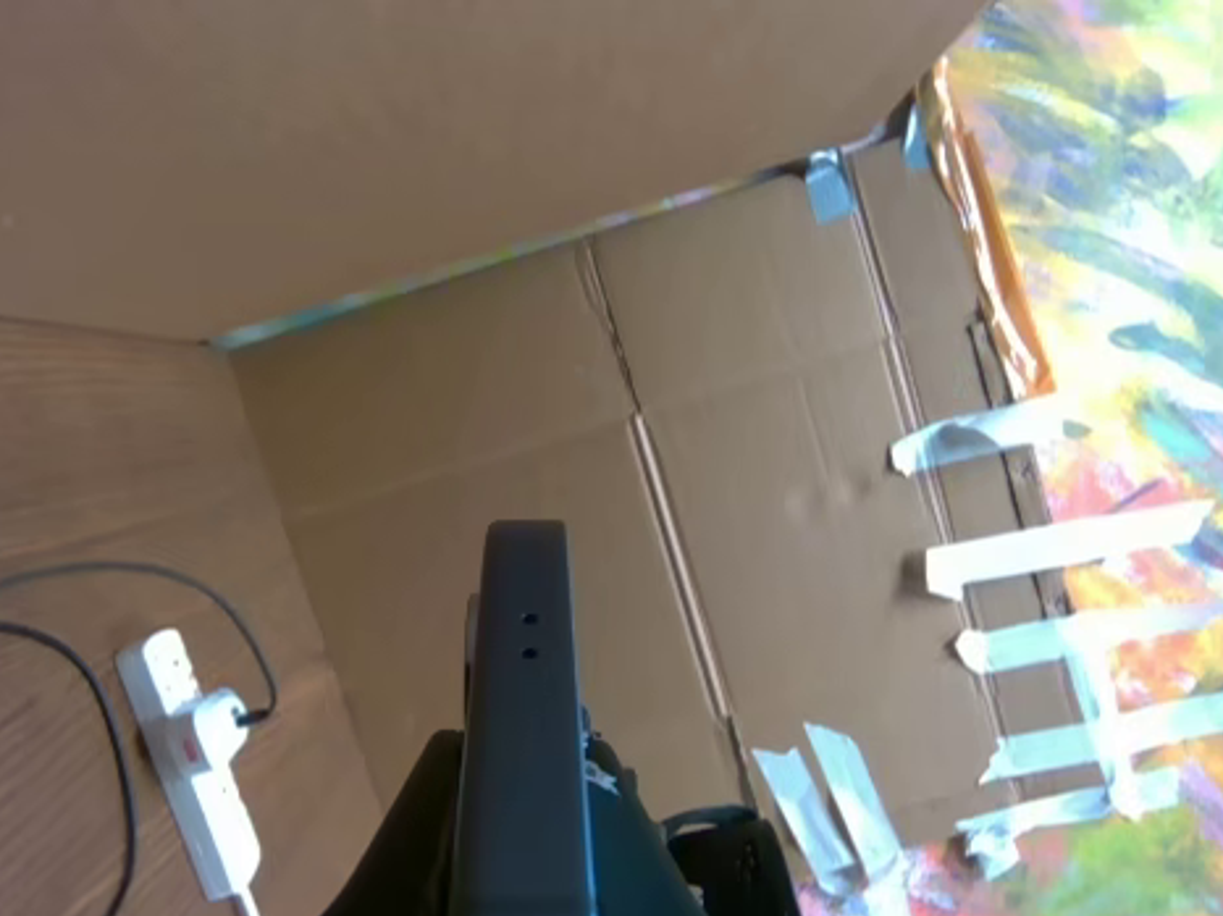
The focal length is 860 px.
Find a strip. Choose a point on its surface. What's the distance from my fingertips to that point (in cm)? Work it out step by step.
Where the fingertips would meet: pixel (526, 775), depth ≈ 9.5 cm
Strip: pixel (1090, 539), depth ≈ 98.6 cm
Forward = object depth − fingertip depth = 98.6 − 9.5 = 89.1 cm
Right of the fingertips ≈ 64.8 cm
Down from the fingertips ≈ 4.3 cm
Distance = √(forward² + right² + down²) = √(89.1² + 64.8² + 4.3²) = 110.3 cm
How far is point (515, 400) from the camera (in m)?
0.99
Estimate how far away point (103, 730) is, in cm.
58.8
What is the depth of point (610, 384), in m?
0.98
